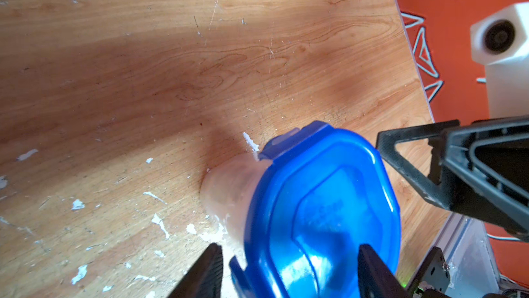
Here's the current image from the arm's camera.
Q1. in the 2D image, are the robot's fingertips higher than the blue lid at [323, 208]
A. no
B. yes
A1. A

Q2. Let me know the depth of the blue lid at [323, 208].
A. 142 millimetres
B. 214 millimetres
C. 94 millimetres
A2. C

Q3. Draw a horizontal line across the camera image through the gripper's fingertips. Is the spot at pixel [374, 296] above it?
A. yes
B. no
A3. B

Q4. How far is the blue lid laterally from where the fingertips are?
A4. right by 13 millimetres

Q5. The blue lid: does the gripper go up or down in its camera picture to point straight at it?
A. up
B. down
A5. A

